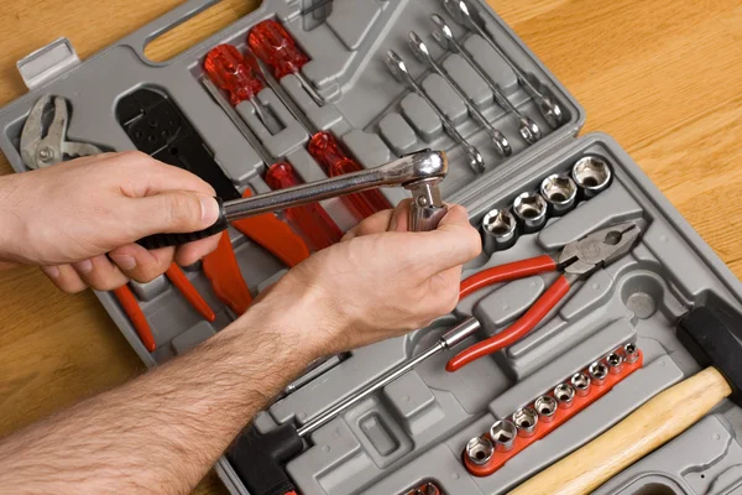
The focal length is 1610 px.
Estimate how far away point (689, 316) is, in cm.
110.9
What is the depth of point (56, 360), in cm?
116.0
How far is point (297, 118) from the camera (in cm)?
121.6
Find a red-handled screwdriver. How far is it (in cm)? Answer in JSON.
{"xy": [283, 178], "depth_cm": 118.4}
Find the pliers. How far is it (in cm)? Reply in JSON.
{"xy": [56, 152], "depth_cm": 119.1}
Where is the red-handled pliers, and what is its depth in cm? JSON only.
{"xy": [562, 262], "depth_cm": 113.2}
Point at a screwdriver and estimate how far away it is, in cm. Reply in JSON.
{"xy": [324, 140], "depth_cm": 119.3}
